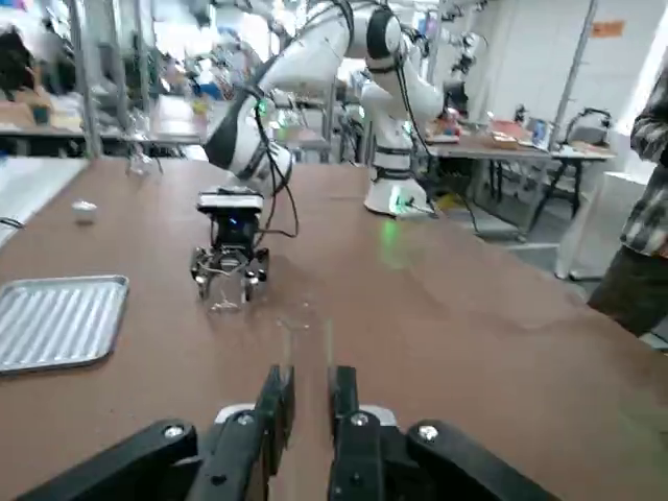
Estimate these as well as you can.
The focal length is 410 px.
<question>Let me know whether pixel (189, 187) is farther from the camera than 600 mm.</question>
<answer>yes</answer>
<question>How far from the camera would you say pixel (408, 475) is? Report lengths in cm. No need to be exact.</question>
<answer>10 cm</answer>
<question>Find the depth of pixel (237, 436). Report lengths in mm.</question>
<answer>101 mm</answer>
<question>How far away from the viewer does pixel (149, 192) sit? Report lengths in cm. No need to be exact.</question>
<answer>127 cm</answer>
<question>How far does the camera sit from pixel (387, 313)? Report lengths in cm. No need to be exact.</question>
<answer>75 cm</answer>
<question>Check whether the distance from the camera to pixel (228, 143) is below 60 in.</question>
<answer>yes</answer>
